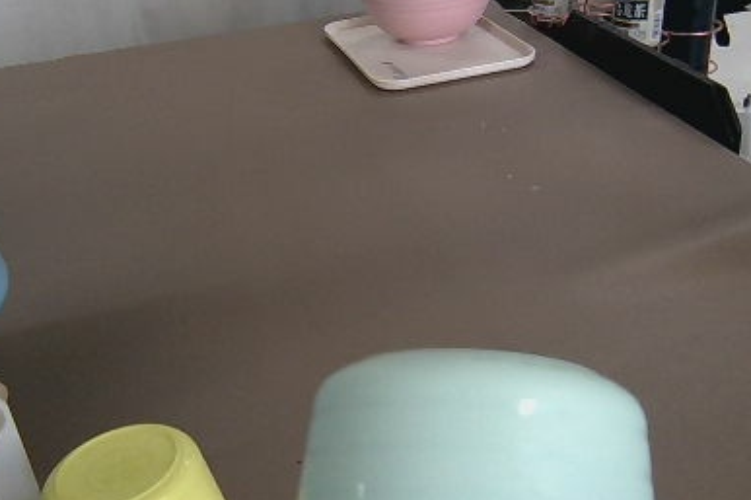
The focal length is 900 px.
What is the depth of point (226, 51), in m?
1.303
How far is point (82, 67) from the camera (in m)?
1.299
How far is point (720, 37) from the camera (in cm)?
121.9
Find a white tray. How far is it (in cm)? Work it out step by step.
Position in the image: (487, 49)
Edges: (342, 52), (533, 55)
Size in the image = sqrt((533 - 342)^2 + (55 - 52)^2) = 191 px
Actual size ≈ 26.1 cm
Depth = focal length * actual size / size in the image = 900 * 26.1 / 191 = 123.0 cm
